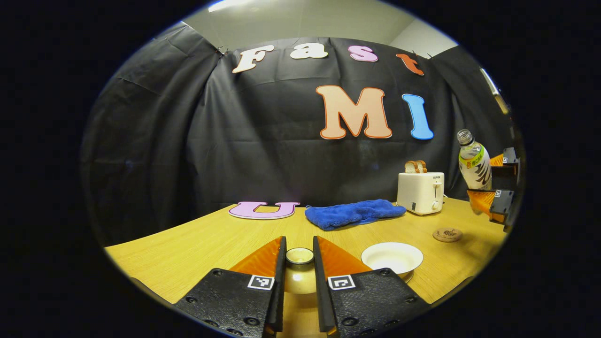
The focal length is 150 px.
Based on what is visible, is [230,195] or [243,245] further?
[230,195]

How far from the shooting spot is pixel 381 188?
736 millimetres

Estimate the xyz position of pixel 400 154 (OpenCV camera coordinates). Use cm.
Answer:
(55.4, -10.7, 71.1)

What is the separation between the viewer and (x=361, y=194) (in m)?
0.756

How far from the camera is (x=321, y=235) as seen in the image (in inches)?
14.93

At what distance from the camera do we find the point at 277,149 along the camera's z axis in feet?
2.622

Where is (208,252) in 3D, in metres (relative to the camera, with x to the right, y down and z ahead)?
(-0.202, 0.200, 0.232)

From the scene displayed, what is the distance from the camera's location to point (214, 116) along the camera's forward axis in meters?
0.784

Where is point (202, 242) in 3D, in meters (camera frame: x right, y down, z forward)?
(-0.245, 0.200, 0.268)

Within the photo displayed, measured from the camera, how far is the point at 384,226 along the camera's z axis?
40.2 centimetres

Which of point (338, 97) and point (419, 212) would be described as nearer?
point (419, 212)

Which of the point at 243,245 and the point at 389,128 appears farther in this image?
the point at 389,128

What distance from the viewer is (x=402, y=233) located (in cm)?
31.7

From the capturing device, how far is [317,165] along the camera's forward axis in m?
0.773

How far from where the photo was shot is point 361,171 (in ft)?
2.449

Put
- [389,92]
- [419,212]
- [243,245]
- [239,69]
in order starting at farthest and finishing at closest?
1. [239,69]
2. [389,92]
3. [419,212]
4. [243,245]

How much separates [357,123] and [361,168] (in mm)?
266

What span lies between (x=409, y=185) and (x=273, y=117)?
79.9 centimetres

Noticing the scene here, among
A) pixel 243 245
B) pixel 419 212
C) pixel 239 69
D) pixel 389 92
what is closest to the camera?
pixel 243 245

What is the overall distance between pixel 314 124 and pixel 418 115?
68.7 cm

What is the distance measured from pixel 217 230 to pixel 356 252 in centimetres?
39.0

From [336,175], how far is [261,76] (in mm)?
870

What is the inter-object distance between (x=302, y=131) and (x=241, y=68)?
2.603 ft
